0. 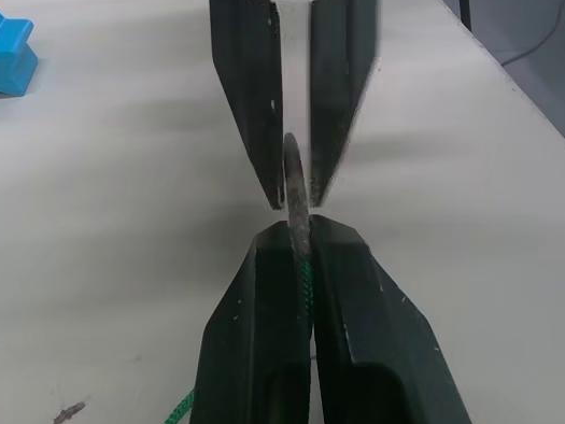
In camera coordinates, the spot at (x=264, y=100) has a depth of 102 mm.
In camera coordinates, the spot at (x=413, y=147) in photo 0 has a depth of 154 mm.
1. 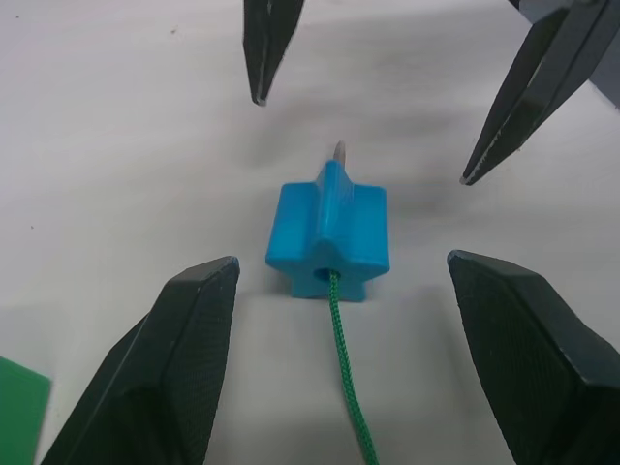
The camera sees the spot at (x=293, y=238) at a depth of 103 mm.
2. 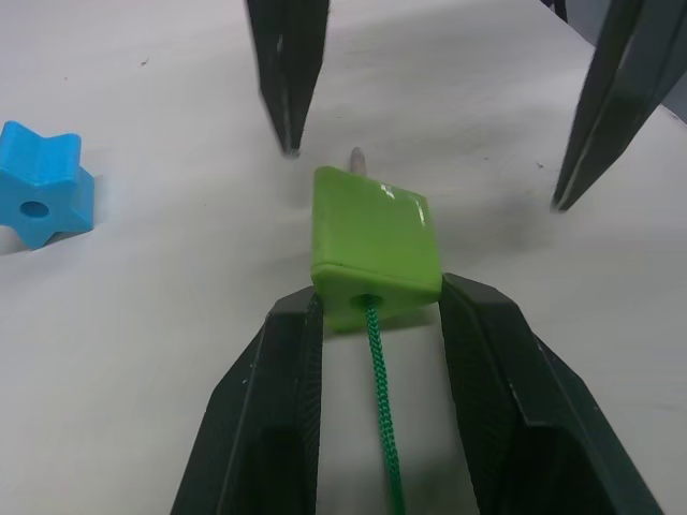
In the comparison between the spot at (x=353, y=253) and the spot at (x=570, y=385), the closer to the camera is the spot at (x=570, y=385).
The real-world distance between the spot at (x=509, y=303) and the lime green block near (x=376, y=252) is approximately 29 mm.
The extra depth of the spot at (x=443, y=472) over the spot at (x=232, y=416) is 22 mm.
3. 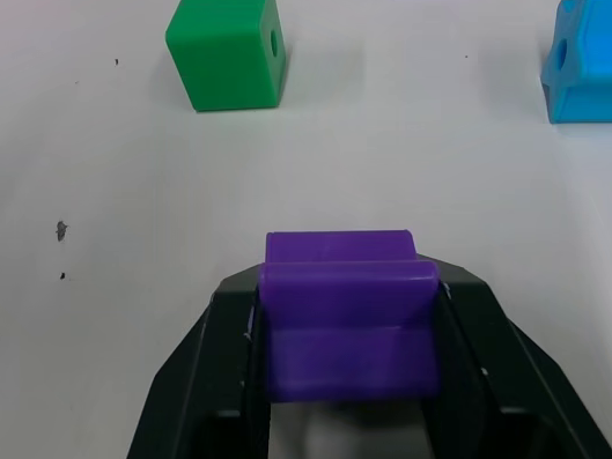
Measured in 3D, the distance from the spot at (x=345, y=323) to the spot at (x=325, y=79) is 107 mm.
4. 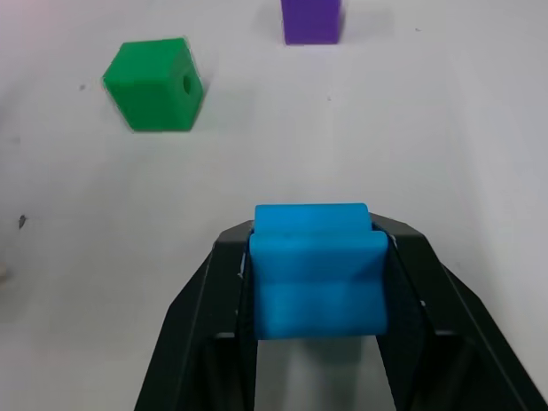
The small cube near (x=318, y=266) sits 75 mm from the camera.
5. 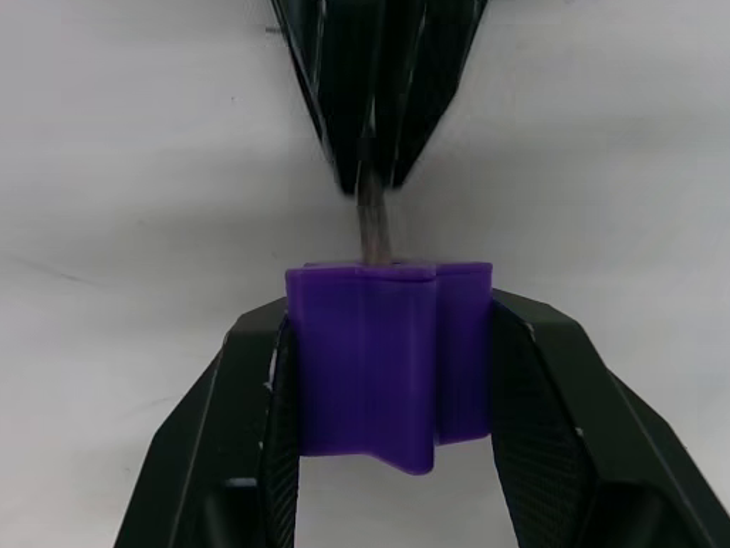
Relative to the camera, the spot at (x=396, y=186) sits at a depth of 100 mm.
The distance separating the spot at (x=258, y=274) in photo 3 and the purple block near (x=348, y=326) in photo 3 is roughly 18 mm.
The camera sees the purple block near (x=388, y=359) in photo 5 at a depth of 81 mm.
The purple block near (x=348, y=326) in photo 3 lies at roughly 79 mm from the camera.
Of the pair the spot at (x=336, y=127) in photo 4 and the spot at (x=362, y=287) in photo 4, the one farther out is the spot at (x=336, y=127) in photo 4.
